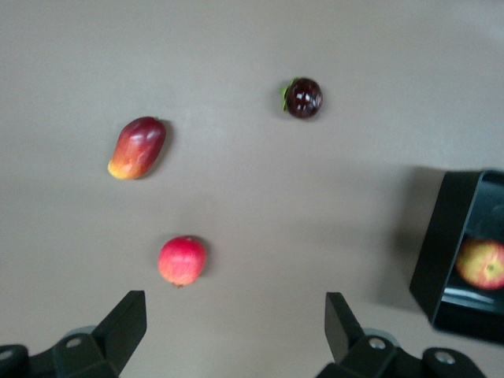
Question: If you want to line up with the dark purple fruit near [304, 98], is it a left or a right move?
Answer: Right.

Question: Is the red pomegranate at a distance of less than 20 centimetres from the tips of the gripper fingers? Write 1 for yes and 0 for no.
Answer: 0

Question: Estimate the camera's range to the red-yellow mango-like fruit near [136, 148]. Round it. Write numbers in words.
Answer: Forty-eight centimetres.

Question: What's the image-vertical offset of the dark purple fruit near [304, 98] from the gripper's line in the wrist camera? Round it. Write numbers in words.
Answer: Seventeen centimetres up.

Question: Sideways move to line up with the red-yellow mango-like fruit near [136, 148], please. Round it. Write numbers in words.
Answer: Eighteen centimetres left.

